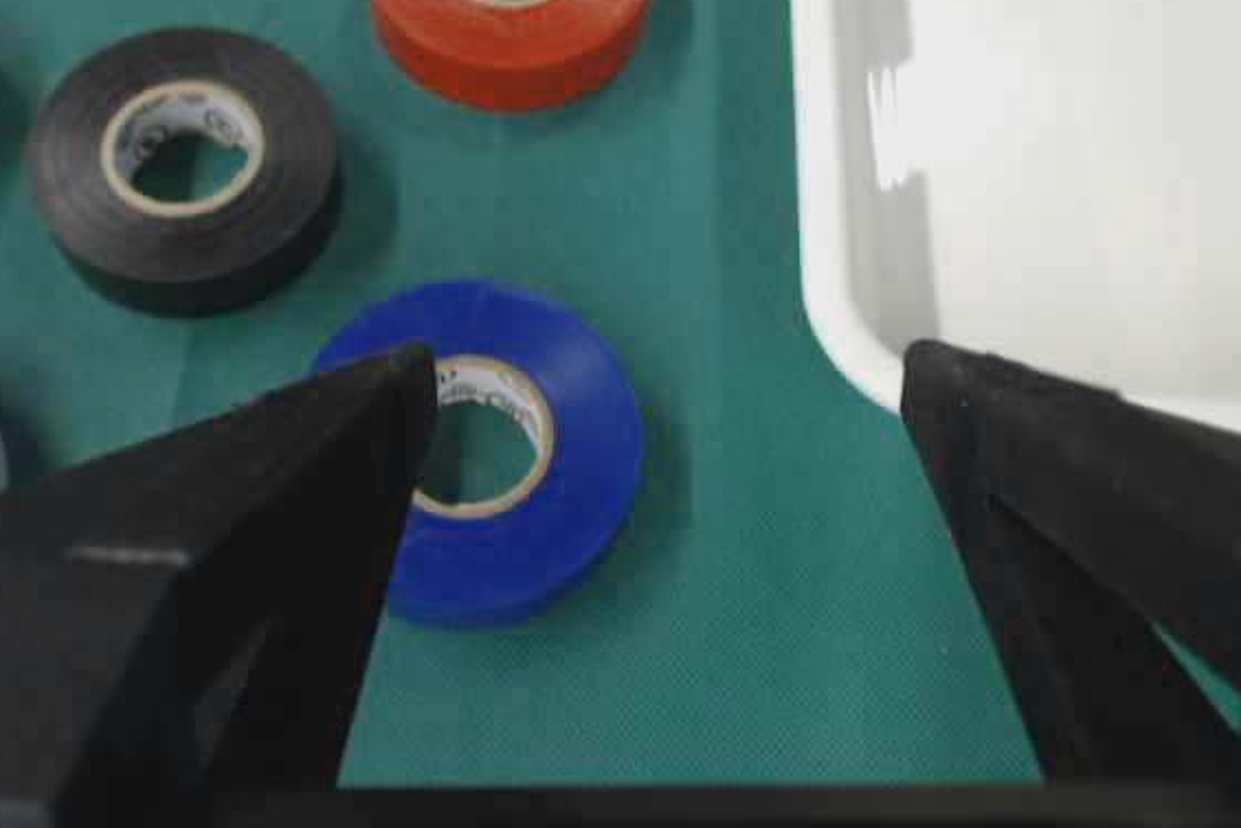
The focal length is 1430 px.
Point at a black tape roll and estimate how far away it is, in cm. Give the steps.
Position in the image: (207, 255)
Edge pixels: (29, 171), (334, 171)
Size in pixels = 334 − 29 = 305 px
True size ≈ 6.9 cm
Depth = focal length × true size / size in pixels = 1430 × 6.9 / 305 = 32.4 cm
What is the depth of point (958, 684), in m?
0.306
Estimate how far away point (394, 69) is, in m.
0.367
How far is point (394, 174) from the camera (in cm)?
35.3
